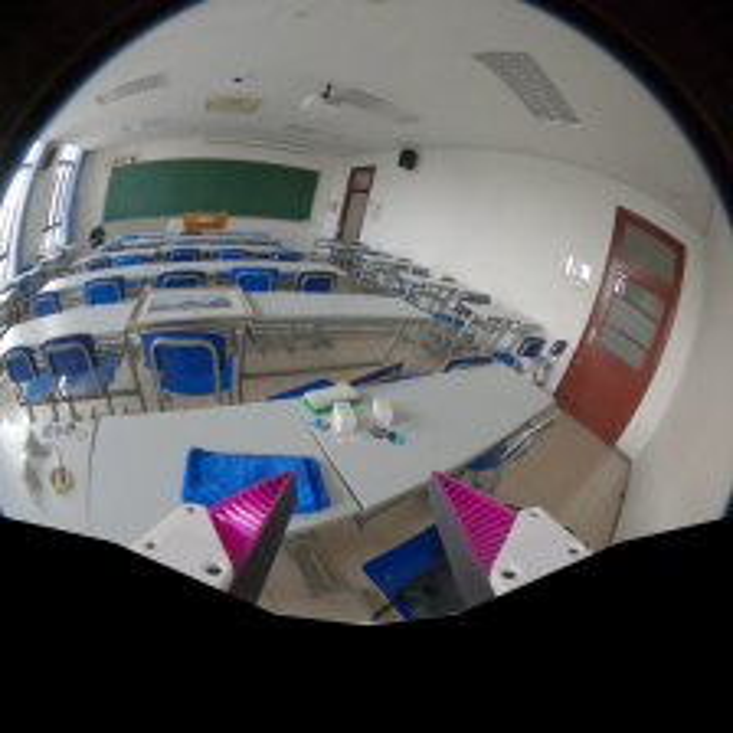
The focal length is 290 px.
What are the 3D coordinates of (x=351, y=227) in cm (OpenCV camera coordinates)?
(-38.4, -349.4, 666.3)

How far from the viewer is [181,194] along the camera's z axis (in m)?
4.557

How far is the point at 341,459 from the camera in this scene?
2.170 ft

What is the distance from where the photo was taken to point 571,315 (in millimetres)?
3029

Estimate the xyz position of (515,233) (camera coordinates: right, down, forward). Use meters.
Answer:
(2.166, -1.920, 3.451)

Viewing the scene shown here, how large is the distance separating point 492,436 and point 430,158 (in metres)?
5.557

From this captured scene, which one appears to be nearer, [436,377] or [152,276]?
[436,377]

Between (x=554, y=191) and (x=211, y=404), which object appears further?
(x=554, y=191)

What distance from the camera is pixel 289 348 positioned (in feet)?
8.601

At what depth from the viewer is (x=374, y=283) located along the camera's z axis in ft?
17.692

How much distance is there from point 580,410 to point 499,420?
3.454 meters

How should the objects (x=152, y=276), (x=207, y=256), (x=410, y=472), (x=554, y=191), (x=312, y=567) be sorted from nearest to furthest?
(x=410, y=472) → (x=312, y=567) → (x=152, y=276) → (x=207, y=256) → (x=554, y=191)

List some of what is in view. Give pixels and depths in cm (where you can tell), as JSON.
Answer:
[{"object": "towel", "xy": [237, 479], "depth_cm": 51.4}, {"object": "brown door", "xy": [623, 312]}, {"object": "blue chair seat", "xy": [410, 580]}]

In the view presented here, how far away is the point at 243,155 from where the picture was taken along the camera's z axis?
4939 millimetres

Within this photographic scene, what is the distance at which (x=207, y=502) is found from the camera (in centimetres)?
44.1

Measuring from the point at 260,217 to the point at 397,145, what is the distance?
148.79 inches

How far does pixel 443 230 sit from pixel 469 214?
0.603 m

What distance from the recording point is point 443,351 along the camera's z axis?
3.600m
